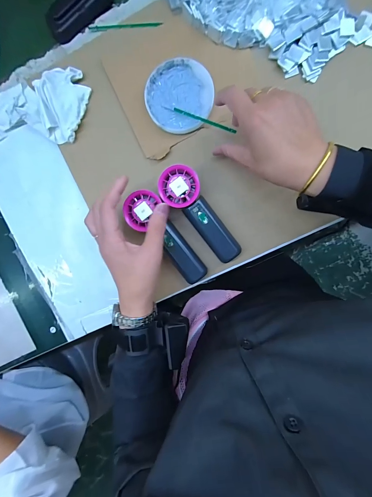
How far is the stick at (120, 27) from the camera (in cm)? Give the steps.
Edge pixels: (88, 29), (163, 23)
True size ≈ 11.5 cm
Size in the image = √((163 − 88)² + (29 − 23)²) = 75 px
Focal length ≈ 250 px
Distance from the camera = focal length × true size / size in the image = 250 × 11.5 / 75 = 38.3 cm
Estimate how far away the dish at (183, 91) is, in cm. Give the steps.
Edge pixels: (179, 57), (179, 134)
True size ≈ 11.5 cm
Size in the image = 134 − 57 = 77 px
Distance from the camera = focal length × true size / size in the image = 250 × 11.5 / 77 = 37.3 cm
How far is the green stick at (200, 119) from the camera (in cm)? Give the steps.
Edge pixels: (172, 109), (236, 132)
True size ≈ 9.9 cm
Size in the image = √((236 − 172)² + (132 − 109)²) = 68 px
Distance from the camera = focal length × true size / size in the image = 250 × 9.9 / 68 = 36.4 cm
